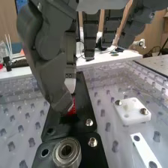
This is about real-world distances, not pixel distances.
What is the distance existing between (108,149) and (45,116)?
10.7cm

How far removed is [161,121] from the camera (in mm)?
130

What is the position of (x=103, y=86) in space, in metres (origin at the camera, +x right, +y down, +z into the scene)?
(0.039, 0.005, 0.226)

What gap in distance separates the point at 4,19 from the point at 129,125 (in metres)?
3.021

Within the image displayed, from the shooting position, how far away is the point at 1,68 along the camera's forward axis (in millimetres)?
799

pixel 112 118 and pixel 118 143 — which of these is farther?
pixel 112 118

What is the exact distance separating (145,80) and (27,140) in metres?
0.237

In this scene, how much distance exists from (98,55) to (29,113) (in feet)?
2.250

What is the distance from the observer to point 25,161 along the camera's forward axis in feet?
0.354

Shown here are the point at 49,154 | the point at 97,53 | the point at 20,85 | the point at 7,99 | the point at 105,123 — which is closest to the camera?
the point at 49,154

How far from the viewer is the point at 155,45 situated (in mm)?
2639

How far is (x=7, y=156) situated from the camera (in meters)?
0.115

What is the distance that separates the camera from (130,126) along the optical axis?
0.423ft

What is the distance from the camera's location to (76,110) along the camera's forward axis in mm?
153

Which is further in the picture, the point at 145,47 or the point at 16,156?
the point at 145,47

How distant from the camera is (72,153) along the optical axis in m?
0.082

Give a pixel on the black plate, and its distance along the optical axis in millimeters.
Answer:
(83, 97), 179 millimeters

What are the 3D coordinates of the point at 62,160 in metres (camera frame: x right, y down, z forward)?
(-0.017, 0.044, 0.078)
